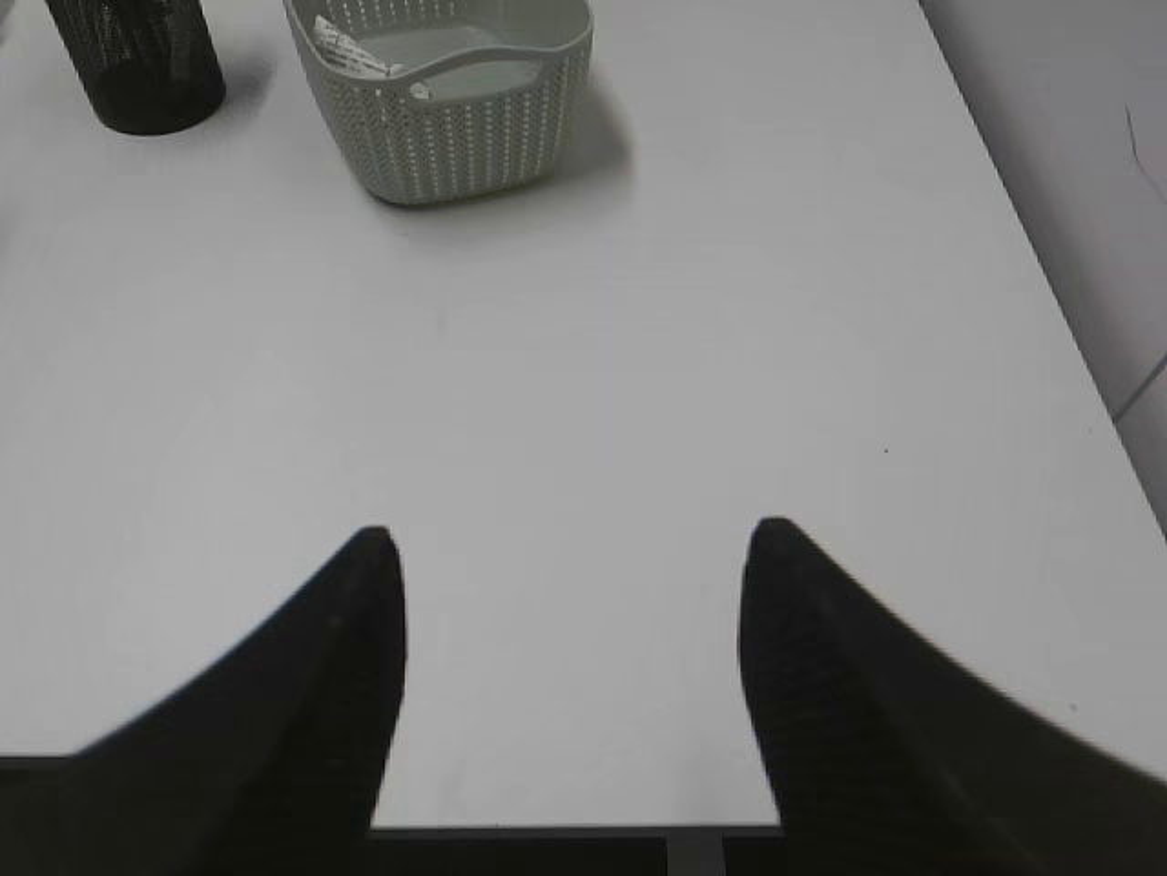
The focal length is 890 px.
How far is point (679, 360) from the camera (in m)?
0.44
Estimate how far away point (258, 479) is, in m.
0.39
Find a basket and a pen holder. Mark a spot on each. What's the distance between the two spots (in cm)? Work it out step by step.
Basket: at (478, 115), depth ≈ 44.7 cm
Pen holder: at (137, 64), depth ≈ 50.4 cm
Gap across the image ≈ 20.2 cm
Depth gap = 50.4 - 44.7 = 5.7 cm
Total distance = sqrt(gap across the image^2 + depth gap^2) = sqrt(20.2^2 + 5.7^2) = 21.0 cm
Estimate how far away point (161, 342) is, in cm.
43.4
